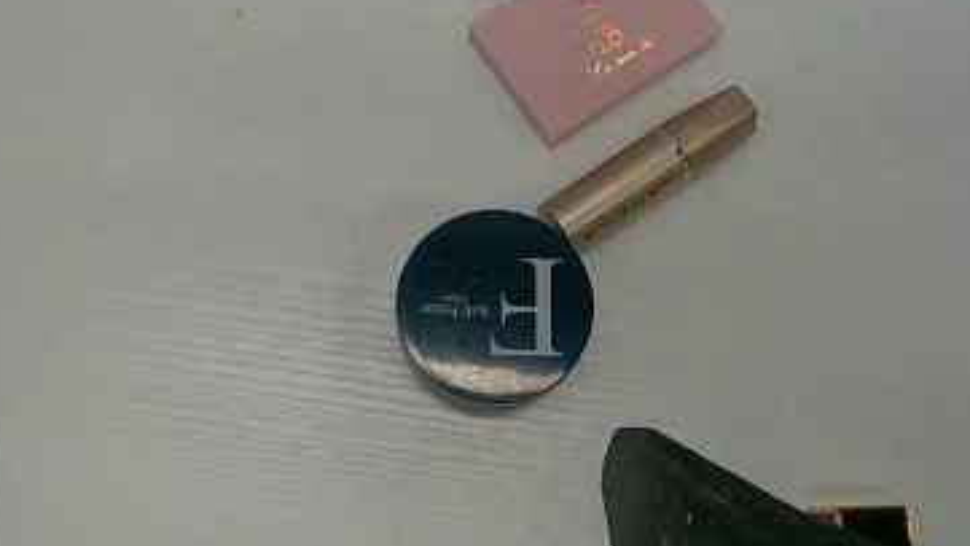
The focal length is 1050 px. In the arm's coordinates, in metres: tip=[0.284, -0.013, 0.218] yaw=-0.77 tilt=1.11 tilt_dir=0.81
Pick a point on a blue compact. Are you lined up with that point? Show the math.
Blue compact: pixel (498, 313)
Spot straight below the gripper: (340, 513)
Error right in the image ≈ 0.051 m
Error up in the image ≈ 0.061 m
Image right, in the arm's axes = (cos(yaw), sin(yaw)) = (cos(-0.77), sin(-0.77)) = (0.718, -0.696)
Image up, in the arm's axes = (-sin(yaw), cos(yaw)) = (0.696, 0.718)
Move = error right · image right + error up · image up = 0.051 · (0.718, -0.696) + 0.061 · (0.696, 0.718) = (0.079, 0.008) m
Goal = tip + move = (0.284, -0.013) + (0.079, 0.008) = (0.363, -0.005) m
Distance to move = √(0.079² + 0.008²) = 0.079 m
Lined up (within 0.02 m)? 0.079 ≥ 0.02, so no
